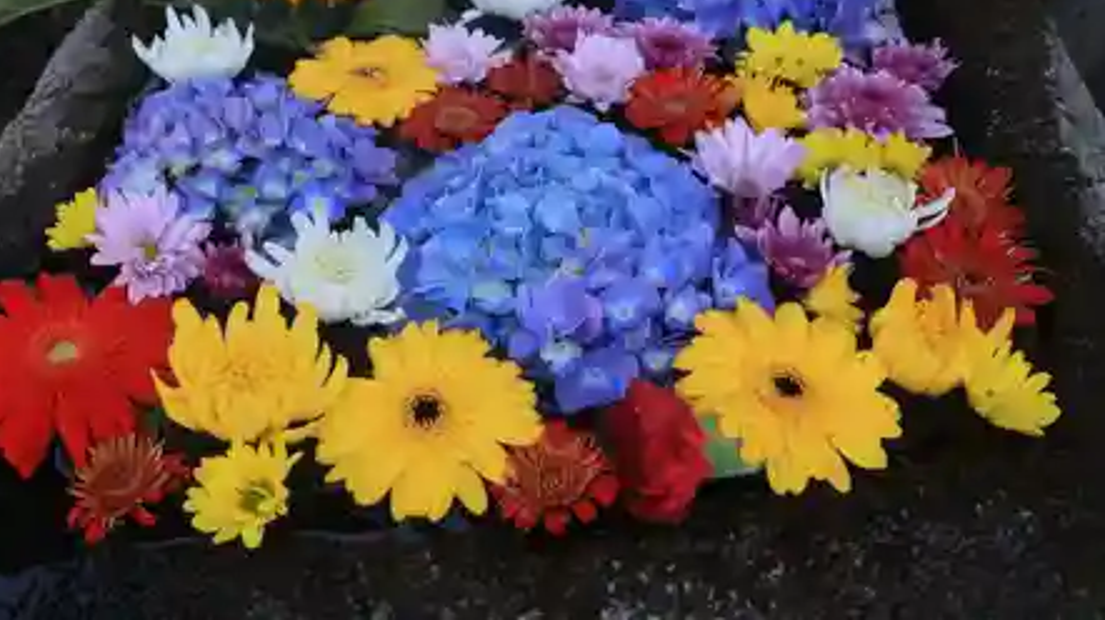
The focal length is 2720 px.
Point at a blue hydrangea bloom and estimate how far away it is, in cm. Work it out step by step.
Location: (571, 253)
Opposite edges: (391, 208), (771, 303)
Size in the image = sqrt((771 - 391)^2 + (303 - 208)^2) = 392 px
True size: about 17.5 cm
Depth = focal length * true size / size in the image = 2720 * 17.5 / 392 = 121.4 cm
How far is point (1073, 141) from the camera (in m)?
1.377
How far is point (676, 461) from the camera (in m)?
1.142
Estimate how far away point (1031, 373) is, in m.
1.225
